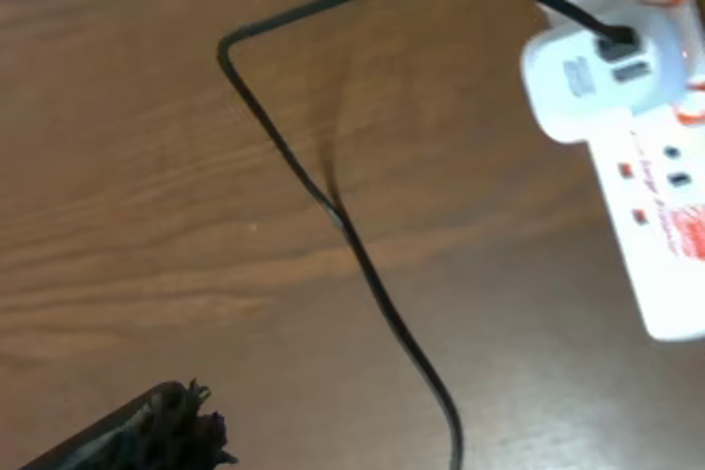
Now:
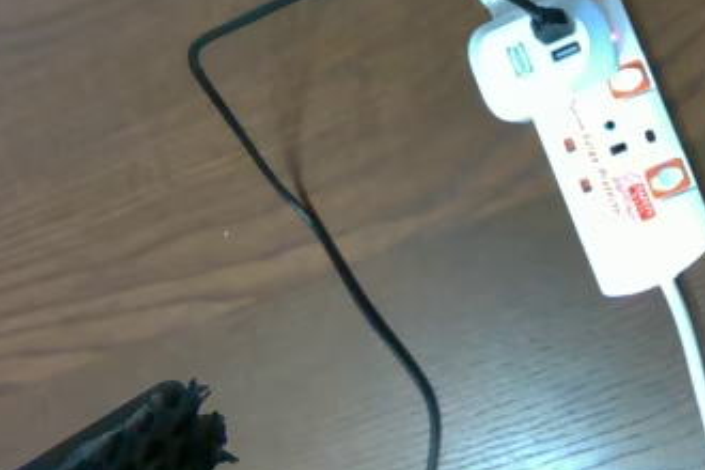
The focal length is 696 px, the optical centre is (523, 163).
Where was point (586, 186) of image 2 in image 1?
[640, 218]
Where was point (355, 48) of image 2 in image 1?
[401, 42]
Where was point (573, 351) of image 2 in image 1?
[610, 388]
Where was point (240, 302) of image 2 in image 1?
[264, 300]
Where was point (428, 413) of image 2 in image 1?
[450, 435]
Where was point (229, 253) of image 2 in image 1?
[256, 248]
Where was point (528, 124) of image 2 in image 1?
[582, 146]
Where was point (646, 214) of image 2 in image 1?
[704, 255]
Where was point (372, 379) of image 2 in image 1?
[395, 394]
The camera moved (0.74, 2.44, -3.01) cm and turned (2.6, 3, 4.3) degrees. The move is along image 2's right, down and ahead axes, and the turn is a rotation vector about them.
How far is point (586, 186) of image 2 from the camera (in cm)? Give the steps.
Match in image 1: (640, 218)
Lens distortion: small
Corrected for the turn = (640, 218) rotated by (-2.6, -3, -4.3) degrees = (608, 242)
Disparity in y = 242 - 186 = 56 px
Pixels from centre = 242 - 163 = 79 px
Depth = (focal length * move down - pixels from centre * move ahead) / disparity = (696 * 2.44 - 79 * (-3.01)) / 56 = (1698.24 - (-237.79)) / 56 = 1936.03 / 56 = 34.6 cm
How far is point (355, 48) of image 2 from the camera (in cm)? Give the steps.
Match in image 1: (401, 42)
Lens distortion: small
Corrected for the turn = (401, 42) rotated by (-2.6, -3, -4.3) degrees = (356, 84)
Disparity in y = 84 - 48 = 36 px
Pixels from centre = 84 - 163 = -79 px
Depth = (focal length * move down - pixels from centre * move ahead) / disparity = (696 * 2.44 - (-79) * (-3.01)) / 36 = (1698.24 - 237.79) / 36 = 1460.45 / 36 = 40.6 cm
